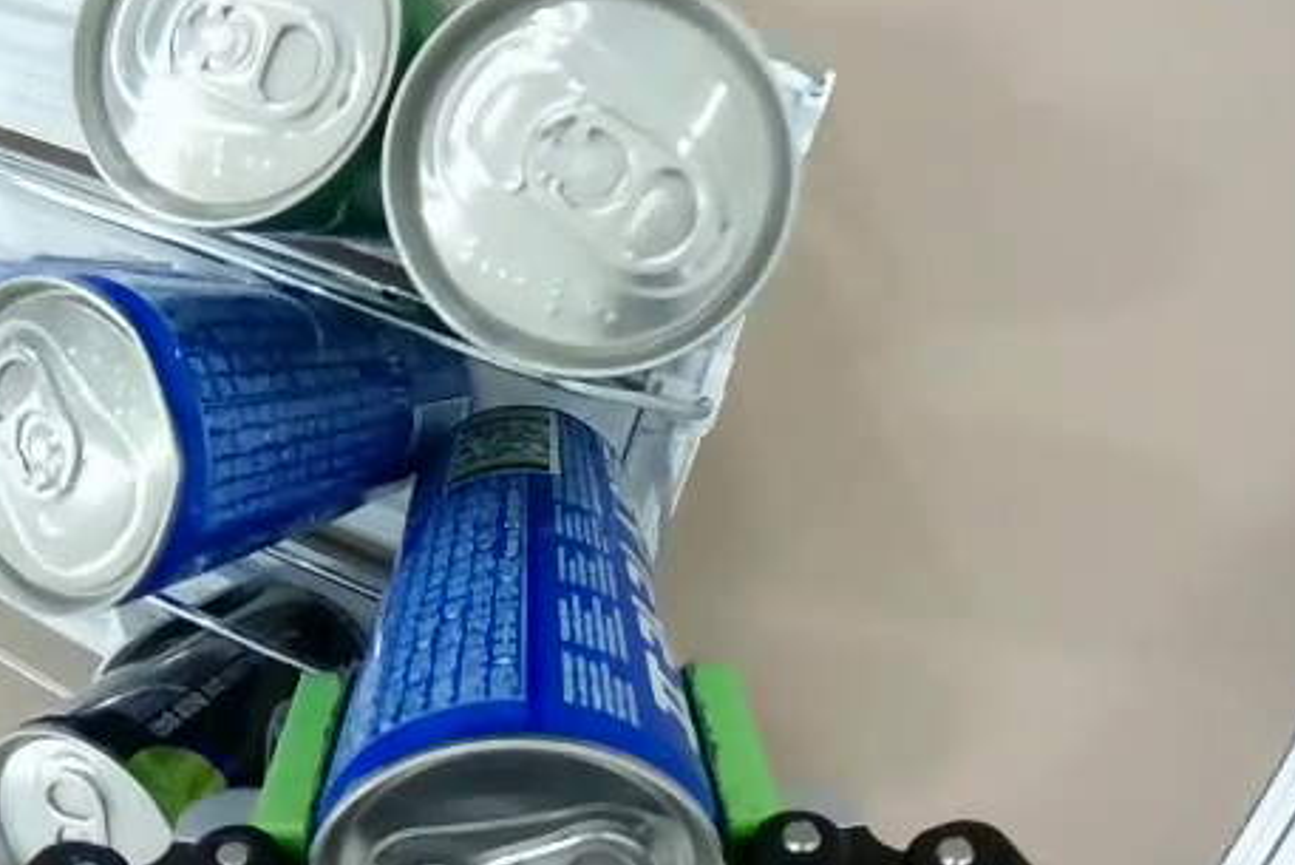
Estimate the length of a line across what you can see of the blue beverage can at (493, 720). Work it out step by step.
Actual size ≈ 4.2 cm
Opposite edges: (337, 738), (686, 698)
Apparent size = √((686 - 337)² + (738 - 698)²) = 351 px
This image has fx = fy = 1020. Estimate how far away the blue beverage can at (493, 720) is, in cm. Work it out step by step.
Distance = focal length · actual size / apparent size = 1020 · 4.2 / 351 = 12.2 cm
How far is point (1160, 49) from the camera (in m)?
0.230
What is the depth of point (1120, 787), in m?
0.253
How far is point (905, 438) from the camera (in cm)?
25.6
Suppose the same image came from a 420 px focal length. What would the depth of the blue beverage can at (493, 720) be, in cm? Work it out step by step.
Distance = focal length · actual size / apparent size = 420 · 4.2 / 351 = 5.0 cm
